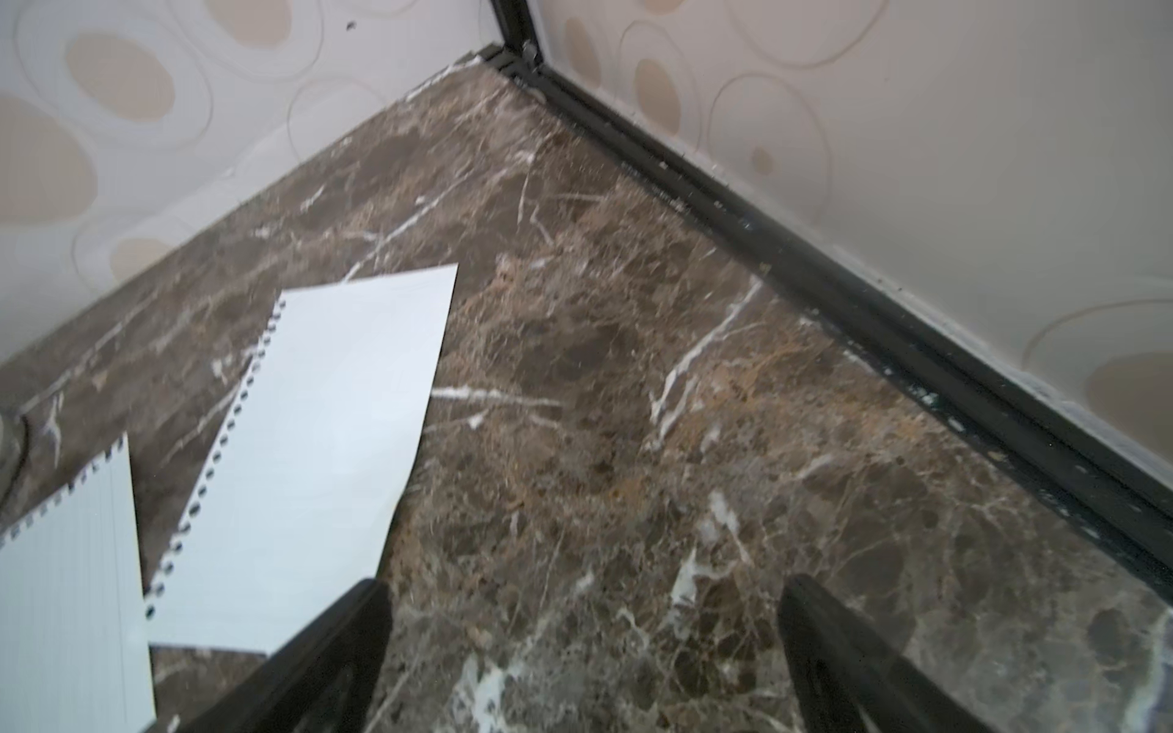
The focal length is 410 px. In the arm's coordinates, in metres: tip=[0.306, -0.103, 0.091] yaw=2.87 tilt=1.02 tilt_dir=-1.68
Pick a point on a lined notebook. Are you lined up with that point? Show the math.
Lined notebook: pixel (278, 538)
Where the gripper would land, going straight down: (637, 609)
Error right in the image ≈ -0.186 m
Error up in the image ≈ 0.030 m
Image right, in the arm's axes = (cos(yaw), sin(yaw)) = (cos(2.87), sin(2.87)) = (-0.963, 0.268)
Image up, in the arm's axes = (-sin(yaw), cos(yaw)) = (-0.268, -0.963)
Move = error right × image right + error up × image up = -0.186 × (-0.963, 0.268) + 0.030 × (-0.268, -0.963) = (0.171, -0.079) m
Target = tip + move = (0.306, -0.103) + (0.171, -0.079) = (0.477, -0.182) m
Length of the move = √(0.171² + (-0.079)²) = 0.188 m
Lined up (within 0.02 m)? 0.188 ≥ 0.02, so no
